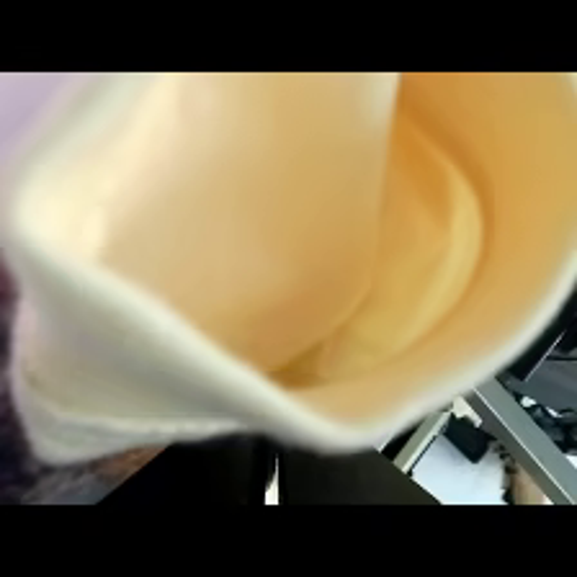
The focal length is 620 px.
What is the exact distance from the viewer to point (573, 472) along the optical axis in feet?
1.460
